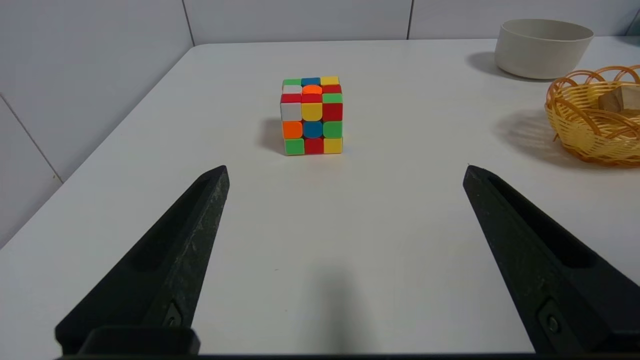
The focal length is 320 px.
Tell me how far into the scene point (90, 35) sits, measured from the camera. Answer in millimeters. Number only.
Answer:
334
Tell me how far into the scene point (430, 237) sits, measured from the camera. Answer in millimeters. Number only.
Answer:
232
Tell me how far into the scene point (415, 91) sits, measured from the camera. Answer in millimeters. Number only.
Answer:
425
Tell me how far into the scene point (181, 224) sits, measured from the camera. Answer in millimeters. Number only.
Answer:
89
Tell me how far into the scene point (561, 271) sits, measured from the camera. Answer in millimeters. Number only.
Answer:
74
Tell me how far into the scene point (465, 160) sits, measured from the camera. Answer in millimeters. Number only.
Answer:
304
